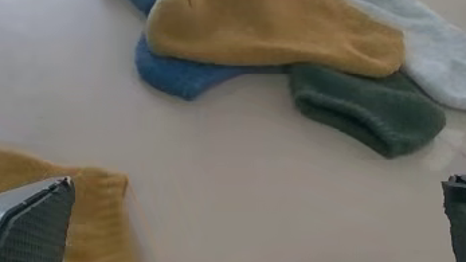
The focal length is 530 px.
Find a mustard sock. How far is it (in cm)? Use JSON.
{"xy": [243, 18], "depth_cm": 33.3}
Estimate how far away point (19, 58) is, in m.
0.319
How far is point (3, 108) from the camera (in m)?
0.286
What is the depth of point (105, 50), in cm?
33.6
